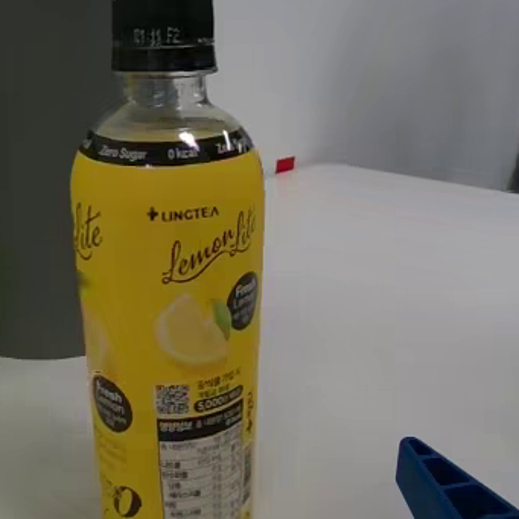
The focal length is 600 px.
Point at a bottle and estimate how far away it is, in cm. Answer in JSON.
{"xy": [168, 212], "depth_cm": 17.0}
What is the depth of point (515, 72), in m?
1.269
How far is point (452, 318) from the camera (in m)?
0.433
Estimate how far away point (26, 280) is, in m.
0.361
